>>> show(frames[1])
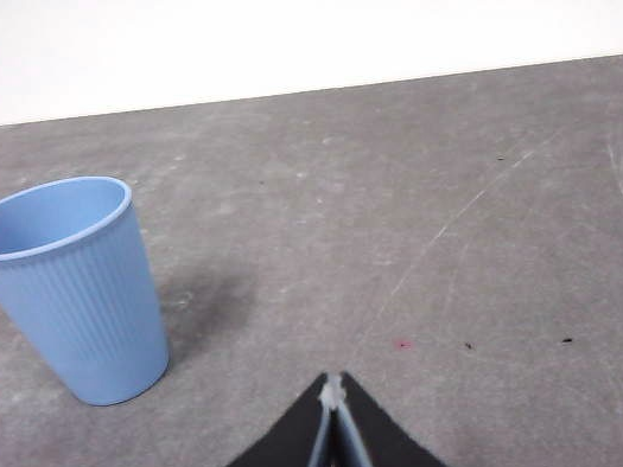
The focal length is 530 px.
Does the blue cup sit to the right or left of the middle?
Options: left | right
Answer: left
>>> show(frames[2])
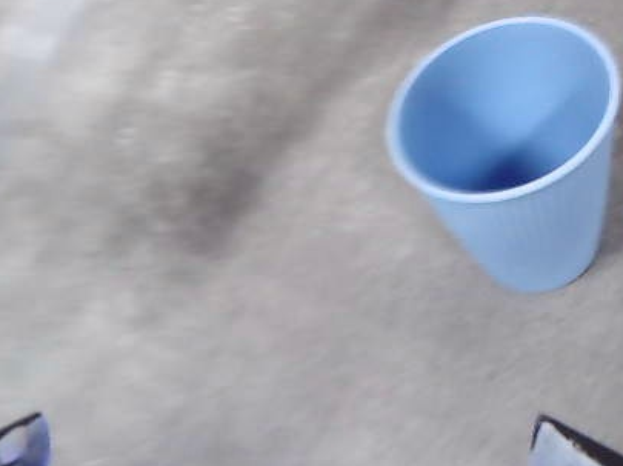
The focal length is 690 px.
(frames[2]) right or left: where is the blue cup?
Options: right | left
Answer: right
